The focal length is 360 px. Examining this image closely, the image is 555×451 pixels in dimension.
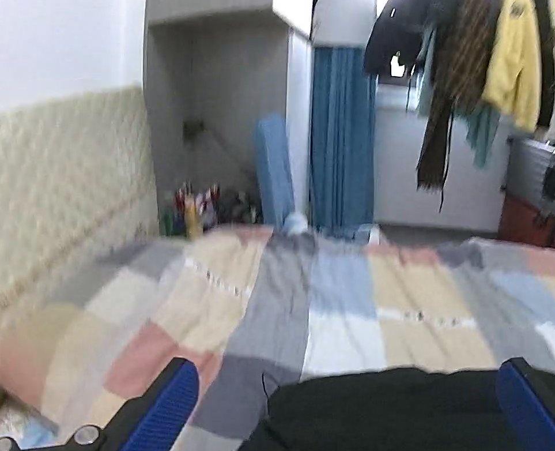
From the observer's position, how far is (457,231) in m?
2.305

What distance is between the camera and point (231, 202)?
1385 millimetres

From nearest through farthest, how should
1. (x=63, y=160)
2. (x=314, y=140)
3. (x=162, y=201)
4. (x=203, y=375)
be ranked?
(x=203, y=375), (x=63, y=160), (x=162, y=201), (x=314, y=140)

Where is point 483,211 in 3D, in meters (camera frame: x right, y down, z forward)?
(1.445, -0.122, 2.206)

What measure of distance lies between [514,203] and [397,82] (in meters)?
1.103

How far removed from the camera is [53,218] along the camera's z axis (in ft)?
2.358

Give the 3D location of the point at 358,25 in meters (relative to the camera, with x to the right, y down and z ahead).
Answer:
(0.411, -1.176, 1.793)

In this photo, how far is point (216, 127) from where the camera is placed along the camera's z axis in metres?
1.472

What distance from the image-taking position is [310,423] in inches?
14.01

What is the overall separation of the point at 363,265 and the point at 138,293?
0.559 m

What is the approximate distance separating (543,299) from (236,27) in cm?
143.0

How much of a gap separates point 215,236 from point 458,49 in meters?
1.018

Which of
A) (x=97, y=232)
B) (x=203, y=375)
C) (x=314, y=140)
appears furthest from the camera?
(x=314, y=140)

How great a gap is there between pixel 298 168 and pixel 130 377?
1413mm

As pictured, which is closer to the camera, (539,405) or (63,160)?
(539,405)

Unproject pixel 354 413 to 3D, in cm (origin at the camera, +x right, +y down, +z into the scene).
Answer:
(8.2, 21.6, 35.8)

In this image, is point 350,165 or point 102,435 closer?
point 102,435

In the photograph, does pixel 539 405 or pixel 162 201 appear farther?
pixel 162 201

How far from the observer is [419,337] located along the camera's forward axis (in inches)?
25.38

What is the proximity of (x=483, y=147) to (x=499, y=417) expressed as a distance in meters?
1.637

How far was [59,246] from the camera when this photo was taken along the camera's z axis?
2.415 feet

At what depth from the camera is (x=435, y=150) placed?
4.567 ft

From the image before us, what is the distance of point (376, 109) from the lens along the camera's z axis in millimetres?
2090
